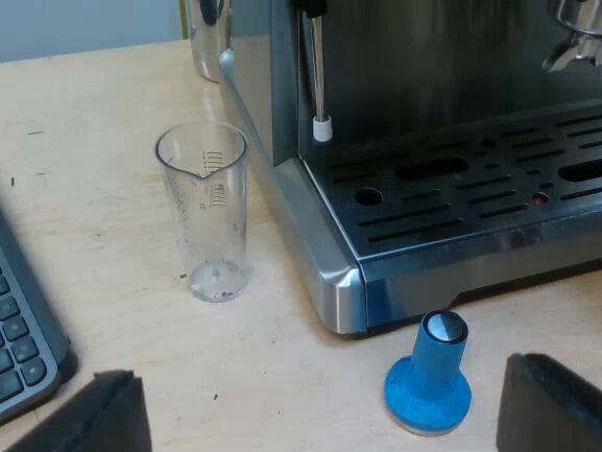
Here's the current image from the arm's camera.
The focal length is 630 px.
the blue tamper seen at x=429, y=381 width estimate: 4.5 centimetres
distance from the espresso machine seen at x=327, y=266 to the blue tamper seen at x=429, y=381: 9.1 centimetres
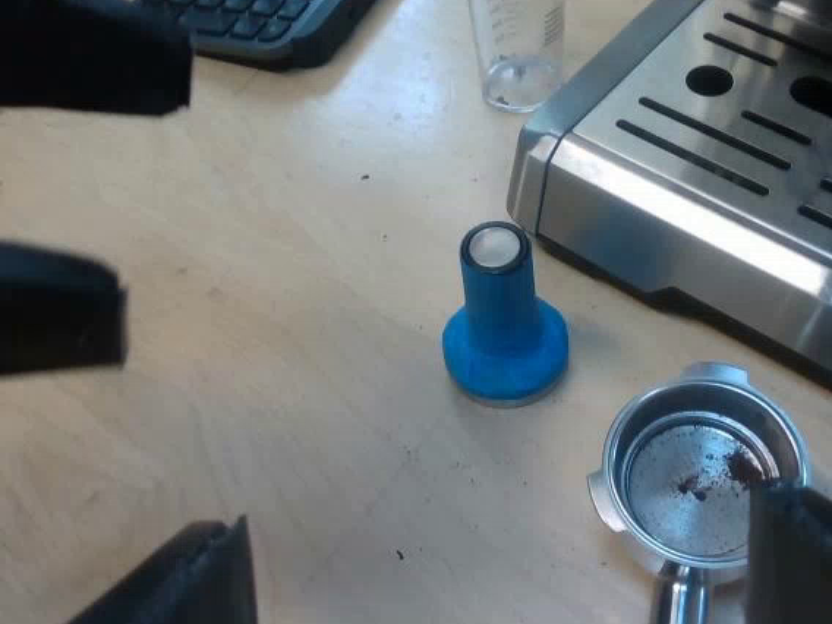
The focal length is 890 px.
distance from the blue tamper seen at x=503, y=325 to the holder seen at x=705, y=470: 9.1 centimetres
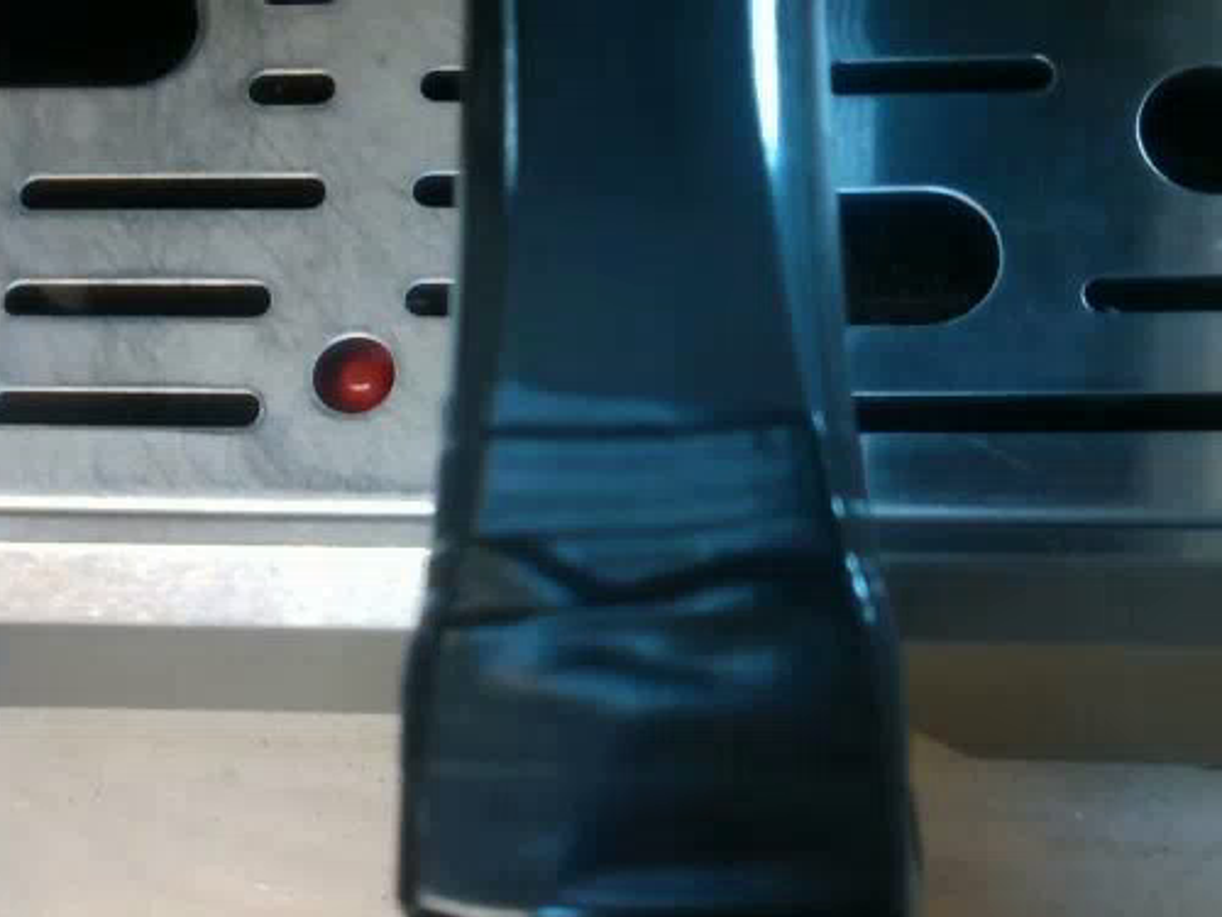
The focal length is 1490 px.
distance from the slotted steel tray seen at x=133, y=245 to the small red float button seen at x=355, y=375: 3.7 centimetres
